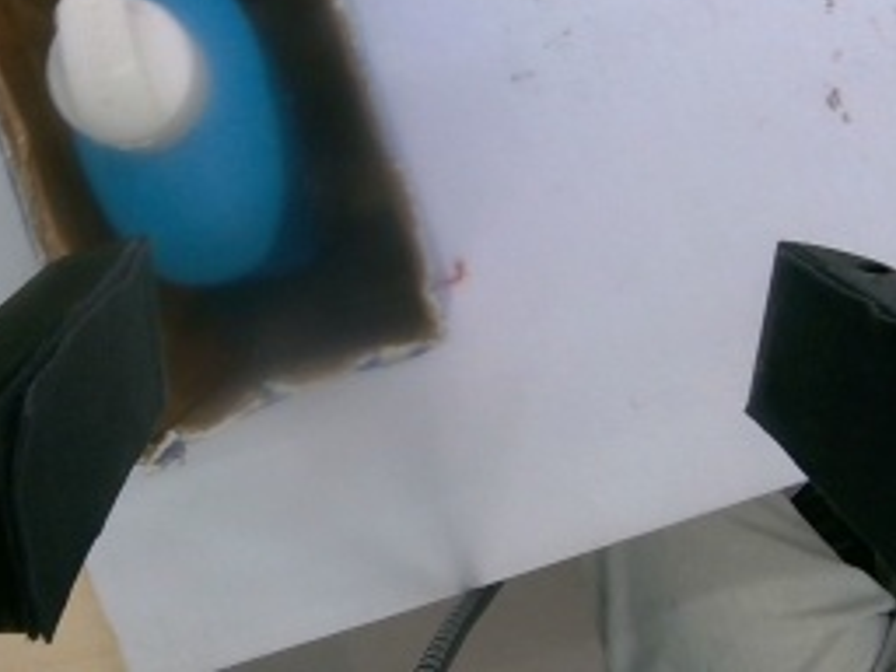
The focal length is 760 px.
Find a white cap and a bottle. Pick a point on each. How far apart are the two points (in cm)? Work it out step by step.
White cap: at (124, 68), depth ~ 16.0 cm
Bottle: at (166, 96), depth ~ 16.7 cm
Difference across the image ~ 0.8 cm
Depth difference = 16.7 - 16.0 = 0.7 cm
Distance = sqrt(difference across the image**2 + depth difference**2) = sqrt(0.8**2 + 0.7**2) = 1.1 cm
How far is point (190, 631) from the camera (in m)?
0.371
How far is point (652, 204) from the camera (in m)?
0.349
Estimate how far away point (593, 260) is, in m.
0.352
